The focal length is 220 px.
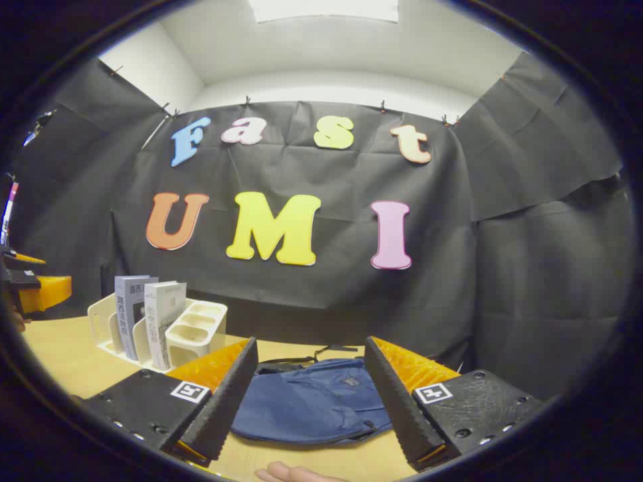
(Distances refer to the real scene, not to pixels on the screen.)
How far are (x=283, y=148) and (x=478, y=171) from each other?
936 millimetres

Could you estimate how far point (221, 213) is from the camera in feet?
2.813

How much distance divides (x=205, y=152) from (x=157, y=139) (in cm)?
46.9

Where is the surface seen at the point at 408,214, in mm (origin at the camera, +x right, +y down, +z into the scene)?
(358, -130, 854)

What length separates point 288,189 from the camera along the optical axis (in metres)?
0.895

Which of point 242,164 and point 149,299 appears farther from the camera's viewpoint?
point 242,164

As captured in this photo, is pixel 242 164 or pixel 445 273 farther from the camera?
pixel 242 164

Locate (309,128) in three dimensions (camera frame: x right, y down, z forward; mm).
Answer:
(-48, -664, 997)

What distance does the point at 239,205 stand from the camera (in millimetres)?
869

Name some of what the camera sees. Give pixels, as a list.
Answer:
- schoolbag (310,401)

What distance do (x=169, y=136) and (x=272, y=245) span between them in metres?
1.065

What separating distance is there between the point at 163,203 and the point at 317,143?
813mm

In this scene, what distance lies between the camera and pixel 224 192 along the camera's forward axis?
88.6cm

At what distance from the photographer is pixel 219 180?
2.962 ft

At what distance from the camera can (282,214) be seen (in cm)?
86.3

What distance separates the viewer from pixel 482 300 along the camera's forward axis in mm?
685

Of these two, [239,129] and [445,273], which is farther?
[239,129]

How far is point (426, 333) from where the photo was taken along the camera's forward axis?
0.751 meters
